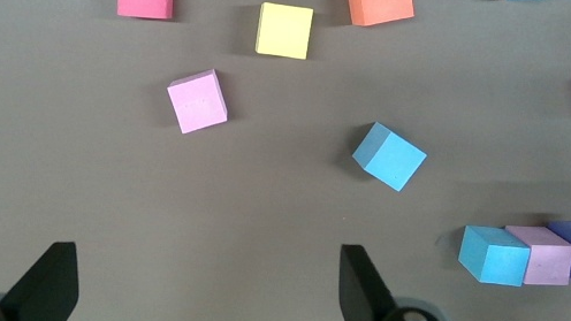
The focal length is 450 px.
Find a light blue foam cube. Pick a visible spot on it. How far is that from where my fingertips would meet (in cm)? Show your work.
Where the fingertips would meet: pixel (208, 270), depth ≈ 16.4 cm
Light blue foam cube: pixel (494, 257), depth ≈ 61.5 cm
Ahead = object depth - fingertip depth = 61.5 - 16.4 = 45.1 cm
Right of the fingertips ≈ 36.9 cm
Down from the fingertips ≈ 15.4 cm
Total distance = √(ahead² + right² + down²) = √(45.1² + 36.9² + 15.4²) = 60.3 cm
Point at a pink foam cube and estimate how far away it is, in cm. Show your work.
Position in the image: (550, 252)
Edges: (539, 227), (539, 283)
Span in the image = 283 - 227 = 56 px
Real span ≈ 8.0 cm
Distance from the camera = focal length · real span / span in the image = 450 · 8.0 / 56 = 64.3 cm
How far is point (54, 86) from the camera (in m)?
0.617
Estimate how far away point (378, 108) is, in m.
0.633
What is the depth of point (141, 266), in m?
0.671
